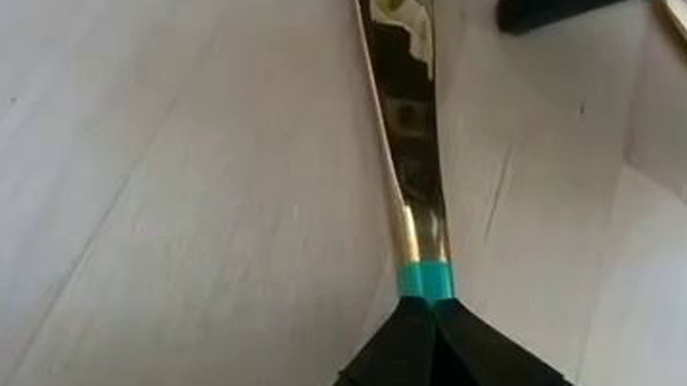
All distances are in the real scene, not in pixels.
[INFO] Euclidean distance the spot at pixel <179, 4> to the spot at pixel <653, 171>: 10.2 centimetres
[INFO] Euclidean distance the spot at pixel <229, 383> to the spot at pixel <494, 87>: 7.6 centimetres
[INFO] Euclidean distance the spot at pixel <442, 269> to the spot at pixel <325, 296>: 2.1 centimetres
[INFO] the spot at pixel <179, 4> observed depth: 10.3 centimetres
